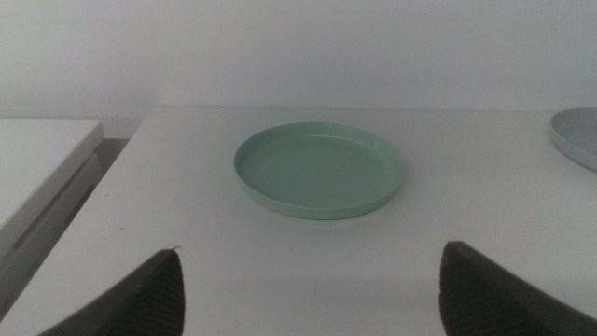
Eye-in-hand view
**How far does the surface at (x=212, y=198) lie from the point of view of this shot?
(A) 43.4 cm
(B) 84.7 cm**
(A) 43.4 cm

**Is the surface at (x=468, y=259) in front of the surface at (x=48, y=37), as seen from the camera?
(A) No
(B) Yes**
(B) Yes

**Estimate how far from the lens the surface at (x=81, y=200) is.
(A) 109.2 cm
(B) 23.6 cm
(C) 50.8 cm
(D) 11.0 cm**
(C) 50.8 cm

